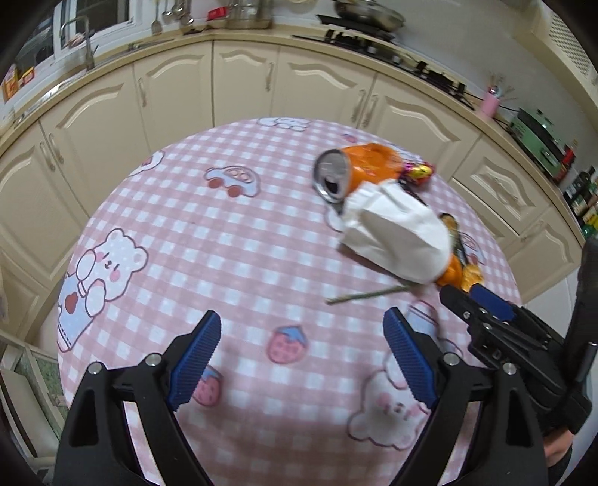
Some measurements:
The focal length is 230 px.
<question>In three-dimensional space, how far apart are the thin twig at (366, 295) and the crushed white paper cup at (395, 232)? Tell me briefly.</question>
<answer>~0.058m</answer>
<question>Which one is closer to the lens, the point at (263, 375) or the crushed orange can at (351, 170), in this image? Tell me briefly.</question>
<answer>Should be the point at (263, 375).</answer>
<question>Would the crushed white paper cup at (395, 232) be farther from the viewpoint than the point at (138, 185)?</question>
<answer>No</answer>
<question>Is the thin twig at (366, 295) less than 0.09m out from the lens?</question>
<answer>No</answer>
<question>Relative to the camera, is the point at (110, 270) farther off than the point at (231, 184)?</question>
<answer>No</answer>
<question>which is deeper the point at (405, 200) or the point at (415, 133)
Answer in a sentence.</question>
<answer>The farther one is the point at (415, 133).</answer>
<question>Is the point at (138, 345) less than 0.1m away from where the picture was taken?</question>
<answer>No</answer>
